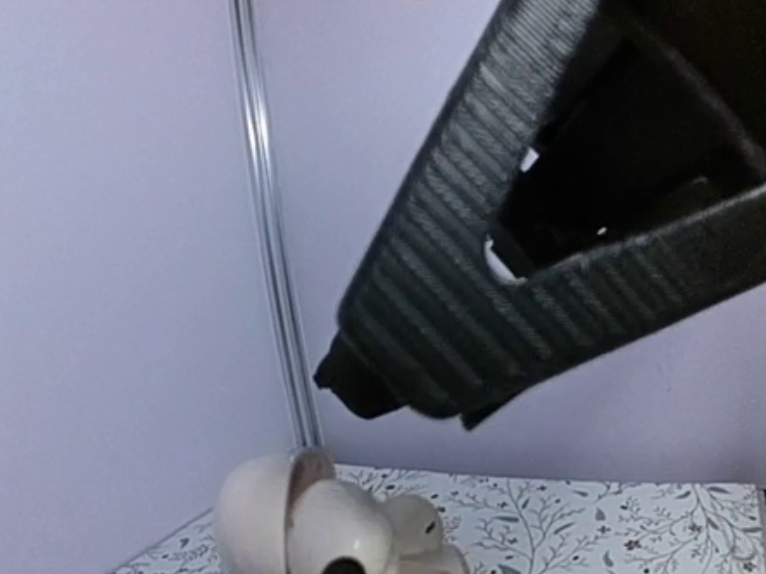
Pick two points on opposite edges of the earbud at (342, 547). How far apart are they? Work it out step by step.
Physical size ≈ 1.3 cm
Opposite edges: (287, 547), (394, 547)
Size in pixels = 394 − 287 = 107 px
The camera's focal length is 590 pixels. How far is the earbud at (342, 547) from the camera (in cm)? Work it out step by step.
Distance = focal length × physical size ÷ size in pixels = 590 × 1.3 ÷ 107 = 7.2 cm
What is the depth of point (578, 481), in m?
0.721
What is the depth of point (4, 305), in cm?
54.0
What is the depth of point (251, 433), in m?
0.881
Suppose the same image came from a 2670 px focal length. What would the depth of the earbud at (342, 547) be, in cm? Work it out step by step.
Distance = focal length × physical size ÷ size in pixels = 2670 × 1.3 ÷ 107 = 32.4 cm
